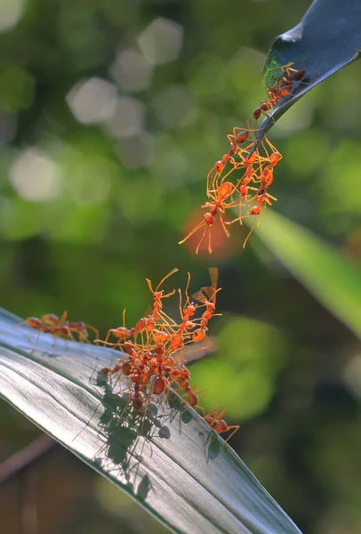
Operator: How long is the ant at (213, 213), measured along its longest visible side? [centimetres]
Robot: 1.2 cm.
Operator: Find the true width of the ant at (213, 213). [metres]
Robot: 0.006 m.
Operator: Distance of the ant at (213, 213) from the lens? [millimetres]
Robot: 136 mm.
